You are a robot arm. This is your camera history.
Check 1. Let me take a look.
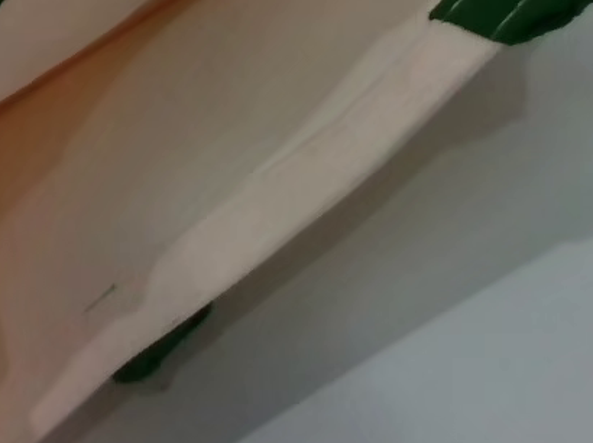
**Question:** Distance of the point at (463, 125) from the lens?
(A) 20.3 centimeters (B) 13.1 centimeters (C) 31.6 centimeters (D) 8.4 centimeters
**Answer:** (C) 31.6 centimeters

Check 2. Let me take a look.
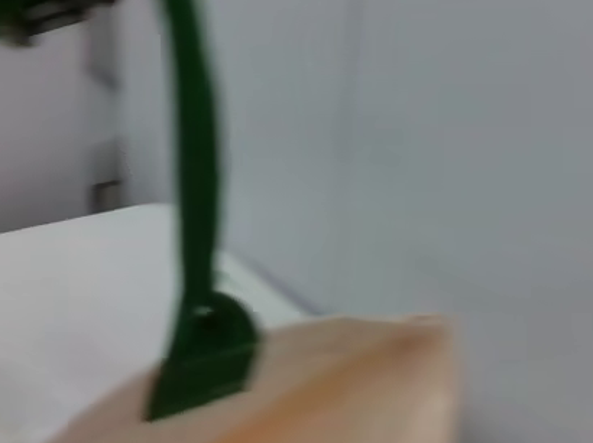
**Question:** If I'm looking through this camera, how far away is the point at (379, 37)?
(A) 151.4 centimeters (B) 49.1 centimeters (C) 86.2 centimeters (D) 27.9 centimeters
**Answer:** (B) 49.1 centimeters

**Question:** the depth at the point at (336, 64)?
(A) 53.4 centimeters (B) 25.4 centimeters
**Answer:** (A) 53.4 centimeters

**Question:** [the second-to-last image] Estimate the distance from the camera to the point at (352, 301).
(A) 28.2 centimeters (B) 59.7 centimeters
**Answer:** (A) 28.2 centimeters

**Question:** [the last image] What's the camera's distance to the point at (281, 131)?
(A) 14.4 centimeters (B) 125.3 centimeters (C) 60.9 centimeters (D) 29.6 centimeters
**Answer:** (C) 60.9 centimeters

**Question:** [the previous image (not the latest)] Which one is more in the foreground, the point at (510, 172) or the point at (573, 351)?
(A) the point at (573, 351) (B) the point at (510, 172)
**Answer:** (A) the point at (573, 351)

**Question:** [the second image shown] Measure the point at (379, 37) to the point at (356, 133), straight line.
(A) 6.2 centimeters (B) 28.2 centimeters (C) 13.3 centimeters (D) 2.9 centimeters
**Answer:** (A) 6.2 centimeters

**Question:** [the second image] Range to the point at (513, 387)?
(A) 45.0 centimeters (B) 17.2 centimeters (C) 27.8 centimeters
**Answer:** (A) 45.0 centimeters

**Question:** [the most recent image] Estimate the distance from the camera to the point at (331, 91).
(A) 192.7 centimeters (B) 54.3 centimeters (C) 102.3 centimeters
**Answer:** (B) 54.3 centimeters

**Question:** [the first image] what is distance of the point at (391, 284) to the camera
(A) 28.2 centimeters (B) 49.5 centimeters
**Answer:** (A) 28.2 centimeters

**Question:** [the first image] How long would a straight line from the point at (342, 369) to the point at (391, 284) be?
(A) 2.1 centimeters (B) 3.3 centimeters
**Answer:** (B) 3.3 centimeters

